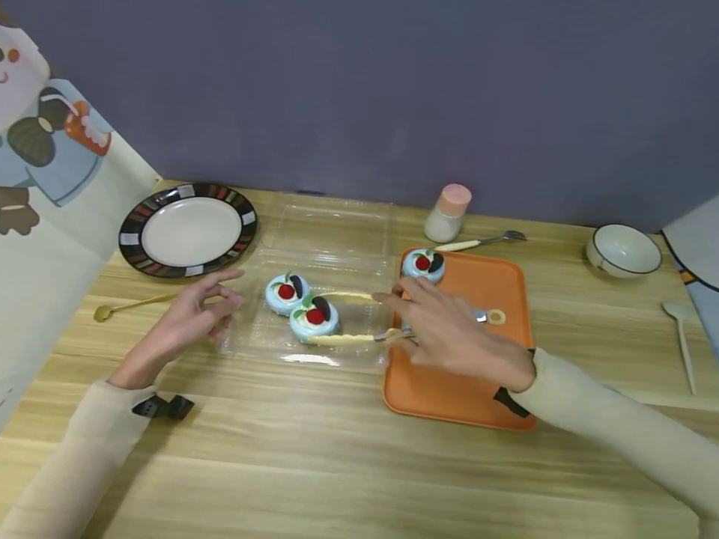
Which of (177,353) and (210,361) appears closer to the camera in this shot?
(177,353)

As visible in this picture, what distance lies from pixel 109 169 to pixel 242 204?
21.1 centimetres

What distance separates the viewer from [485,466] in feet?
1.45

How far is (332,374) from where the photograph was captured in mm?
509

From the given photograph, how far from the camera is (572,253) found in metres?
0.65

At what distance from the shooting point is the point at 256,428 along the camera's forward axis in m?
0.46

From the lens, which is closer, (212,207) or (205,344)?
(205,344)

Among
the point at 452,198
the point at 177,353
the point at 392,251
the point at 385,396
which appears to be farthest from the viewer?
the point at 392,251

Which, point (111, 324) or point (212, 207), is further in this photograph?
point (212, 207)

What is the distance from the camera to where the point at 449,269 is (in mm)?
594

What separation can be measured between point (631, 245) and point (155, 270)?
32.43 inches

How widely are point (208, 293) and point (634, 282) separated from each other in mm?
715

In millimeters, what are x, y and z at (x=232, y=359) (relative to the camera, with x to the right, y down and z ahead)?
(-183, 145, 508)

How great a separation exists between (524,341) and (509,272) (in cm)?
13.4

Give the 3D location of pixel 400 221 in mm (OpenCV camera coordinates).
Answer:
(78, -101, 660)

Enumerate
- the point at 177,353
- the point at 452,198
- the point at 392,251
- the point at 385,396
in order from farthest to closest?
the point at 392,251 > the point at 452,198 > the point at 385,396 > the point at 177,353

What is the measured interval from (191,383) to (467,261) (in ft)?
1.56

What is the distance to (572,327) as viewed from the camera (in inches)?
22.24

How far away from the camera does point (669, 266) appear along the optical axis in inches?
25.28

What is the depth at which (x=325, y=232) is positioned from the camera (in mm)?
631

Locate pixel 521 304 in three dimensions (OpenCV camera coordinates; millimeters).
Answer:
(265, 63, 568)

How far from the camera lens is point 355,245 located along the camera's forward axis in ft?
2.06

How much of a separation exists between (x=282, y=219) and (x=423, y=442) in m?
0.45
